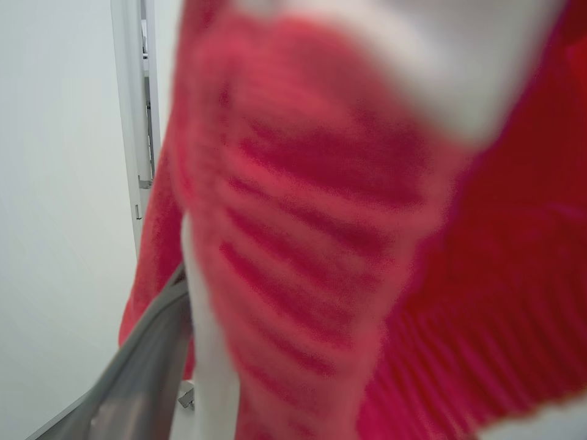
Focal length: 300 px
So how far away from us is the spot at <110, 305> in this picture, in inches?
24.3 inches.
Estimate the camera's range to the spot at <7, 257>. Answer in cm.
The camera is 41.0 centimeters from the spot at <7, 257>.
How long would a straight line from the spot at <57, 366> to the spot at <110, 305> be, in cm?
Around 14.6 centimeters, point to point.
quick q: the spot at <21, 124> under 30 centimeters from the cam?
No
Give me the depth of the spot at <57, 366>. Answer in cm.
That's 52.2 centimeters.
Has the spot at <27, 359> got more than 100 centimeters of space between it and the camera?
No
